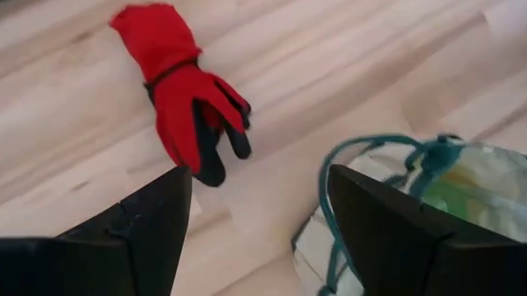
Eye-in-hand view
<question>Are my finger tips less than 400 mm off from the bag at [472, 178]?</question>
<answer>Yes</answer>
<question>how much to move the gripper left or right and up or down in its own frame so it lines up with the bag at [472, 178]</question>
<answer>203 mm to the right, 81 mm down</answer>
